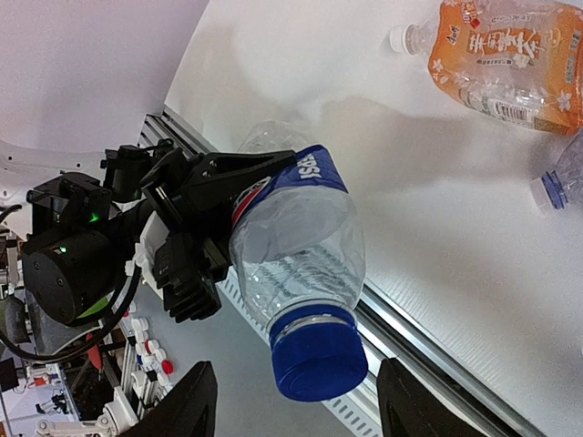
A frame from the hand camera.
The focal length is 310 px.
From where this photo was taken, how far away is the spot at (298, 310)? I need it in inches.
4.1

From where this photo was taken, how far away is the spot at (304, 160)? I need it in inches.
7.8

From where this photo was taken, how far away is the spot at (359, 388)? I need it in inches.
12.4

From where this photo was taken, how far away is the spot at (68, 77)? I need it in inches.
18.0

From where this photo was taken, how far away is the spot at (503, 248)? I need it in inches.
9.1

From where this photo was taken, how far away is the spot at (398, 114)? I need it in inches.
11.5

